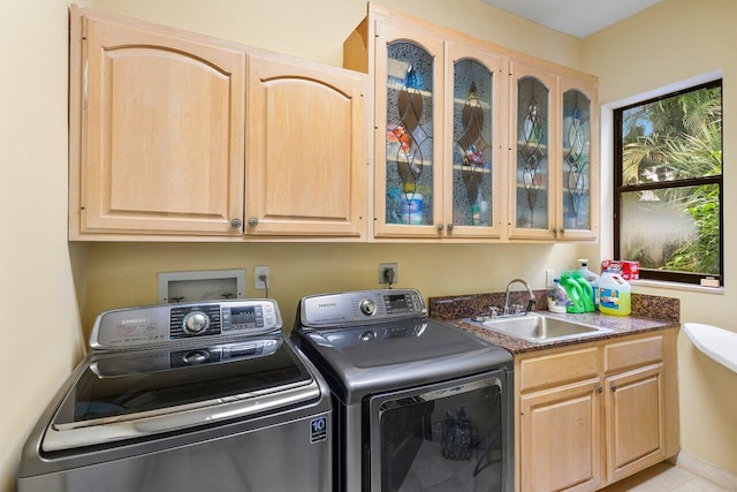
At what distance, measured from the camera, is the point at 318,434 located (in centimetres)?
100

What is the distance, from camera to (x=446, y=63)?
1.72m

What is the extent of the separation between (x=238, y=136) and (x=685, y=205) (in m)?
2.55

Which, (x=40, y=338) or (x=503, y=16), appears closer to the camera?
(x=40, y=338)

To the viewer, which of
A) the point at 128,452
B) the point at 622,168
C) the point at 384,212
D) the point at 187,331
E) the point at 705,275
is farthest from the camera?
the point at 622,168

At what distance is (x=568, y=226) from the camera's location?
7.01 feet

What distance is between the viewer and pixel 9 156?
75 centimetres

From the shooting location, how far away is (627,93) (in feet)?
7.76

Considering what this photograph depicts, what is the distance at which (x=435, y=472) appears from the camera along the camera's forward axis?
125 cm

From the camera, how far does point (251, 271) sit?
167 cm

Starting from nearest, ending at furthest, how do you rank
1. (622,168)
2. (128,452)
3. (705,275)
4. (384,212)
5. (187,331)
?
1. (128,452)
2. (187,331)
3. (384,212)
4. (705,275)
5. (622,168)

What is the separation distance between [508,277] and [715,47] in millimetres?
1652

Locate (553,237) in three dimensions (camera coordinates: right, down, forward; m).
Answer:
(1.05, -0.05, 2.06)

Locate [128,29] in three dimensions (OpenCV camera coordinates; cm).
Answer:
(-77, -70, 117)

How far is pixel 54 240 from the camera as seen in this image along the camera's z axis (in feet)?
3.35

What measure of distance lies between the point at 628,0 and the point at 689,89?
65 centimetres

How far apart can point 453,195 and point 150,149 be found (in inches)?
49.9

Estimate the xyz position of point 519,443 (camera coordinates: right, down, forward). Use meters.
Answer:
(0.64, 0.84, 1.54)

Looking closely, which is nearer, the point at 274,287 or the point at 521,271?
the point at 274,287

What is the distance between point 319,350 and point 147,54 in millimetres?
1157

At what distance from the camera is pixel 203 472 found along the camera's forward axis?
866 millimetres

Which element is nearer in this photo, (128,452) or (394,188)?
(128,452)

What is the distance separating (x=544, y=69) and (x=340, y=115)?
4.17 feet
